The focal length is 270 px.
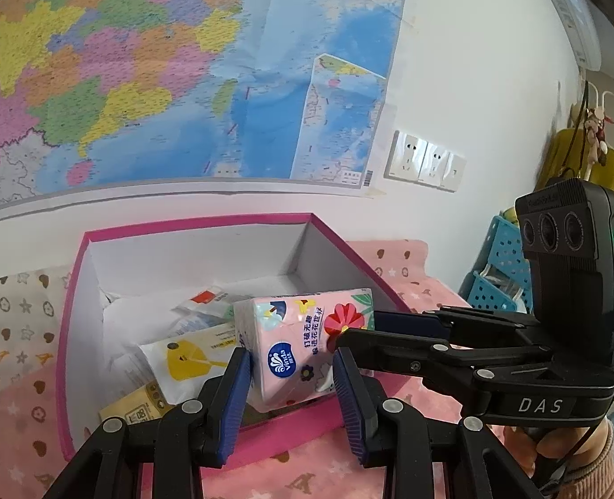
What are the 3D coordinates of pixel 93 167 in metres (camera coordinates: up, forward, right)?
(0.103, 0.232, -0.239)

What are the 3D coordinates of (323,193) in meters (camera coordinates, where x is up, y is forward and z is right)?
(0.086, 0.413, 0.026)

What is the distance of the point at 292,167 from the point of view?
1.193 ft

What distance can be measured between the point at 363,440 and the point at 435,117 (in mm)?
530

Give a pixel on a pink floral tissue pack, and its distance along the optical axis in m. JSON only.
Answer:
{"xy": [297, 349], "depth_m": 0.118}

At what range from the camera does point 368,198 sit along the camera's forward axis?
0.461 m

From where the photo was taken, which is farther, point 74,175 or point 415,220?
point 415,220

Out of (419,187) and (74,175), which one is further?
(419,187)

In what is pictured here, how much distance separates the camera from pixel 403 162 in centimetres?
44.9

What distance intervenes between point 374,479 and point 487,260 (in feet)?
2.903

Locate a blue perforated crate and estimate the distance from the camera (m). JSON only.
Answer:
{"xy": [501, 260], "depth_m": 0.753}

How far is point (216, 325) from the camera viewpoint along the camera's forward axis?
27.7 cm

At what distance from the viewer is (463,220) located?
65.5cm

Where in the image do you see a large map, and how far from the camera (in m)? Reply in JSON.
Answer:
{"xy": [158, 74], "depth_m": 0.221}

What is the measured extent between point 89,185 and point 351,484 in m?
0.416

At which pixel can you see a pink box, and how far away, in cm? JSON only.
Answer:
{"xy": [186, 234], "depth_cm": 29.7}

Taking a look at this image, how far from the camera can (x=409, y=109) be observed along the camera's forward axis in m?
0.400

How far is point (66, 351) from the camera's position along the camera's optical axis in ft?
0.409

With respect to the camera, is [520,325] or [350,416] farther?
[520,325]

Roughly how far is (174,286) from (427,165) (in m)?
0.484

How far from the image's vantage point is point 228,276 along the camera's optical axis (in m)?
0.362
